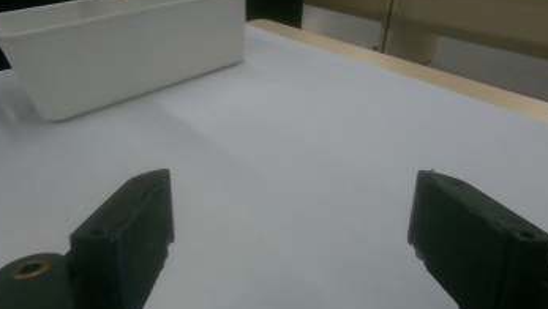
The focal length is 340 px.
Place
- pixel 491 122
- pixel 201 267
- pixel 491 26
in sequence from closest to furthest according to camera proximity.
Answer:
pixel 201 267
pixel 491 122
pixel 491 26

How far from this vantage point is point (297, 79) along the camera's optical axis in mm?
428

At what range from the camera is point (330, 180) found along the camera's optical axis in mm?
275

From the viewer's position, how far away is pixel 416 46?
1943 mm

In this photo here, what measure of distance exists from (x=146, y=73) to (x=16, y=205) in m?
0.193

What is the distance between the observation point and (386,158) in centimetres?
29.7

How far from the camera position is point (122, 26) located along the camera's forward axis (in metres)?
0.346

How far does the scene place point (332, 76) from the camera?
0.435 m

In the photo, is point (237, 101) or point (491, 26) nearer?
point (237, 101)

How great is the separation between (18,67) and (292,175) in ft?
0.904

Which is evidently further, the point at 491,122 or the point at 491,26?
the point at 491,26

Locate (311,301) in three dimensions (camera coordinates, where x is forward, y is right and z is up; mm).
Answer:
(191, 21, -83)

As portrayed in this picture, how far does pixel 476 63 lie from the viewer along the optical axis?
1.985 meters

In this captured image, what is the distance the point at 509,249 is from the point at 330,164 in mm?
225

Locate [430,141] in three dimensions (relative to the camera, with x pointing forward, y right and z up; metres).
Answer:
(0.317, 0.142, 0.012)

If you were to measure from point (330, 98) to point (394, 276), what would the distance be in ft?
0.749

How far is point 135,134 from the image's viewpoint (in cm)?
33.1

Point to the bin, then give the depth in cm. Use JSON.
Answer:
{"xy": [122, 44], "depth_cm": 35.3}
